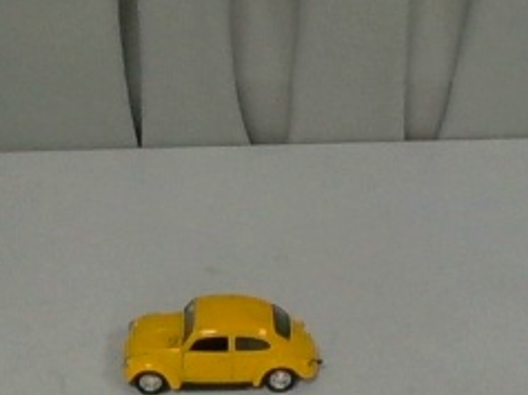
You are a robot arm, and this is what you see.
**Question:** Looking at the picture, what's the actual width of the toy located at <231, 340>? Tell me briefly.
**Answer:** It measures about 1.9 inches.

**Question:** What's the overall length of the toy located at <231, 340>? Tell me briefly.
**Answer:** Roughly 4.0 inches at its longest.

**Question:** What's the camera's distance to the toy located at <231, 340>? Tell me briefly.
**Answer:** 18.0 inches.

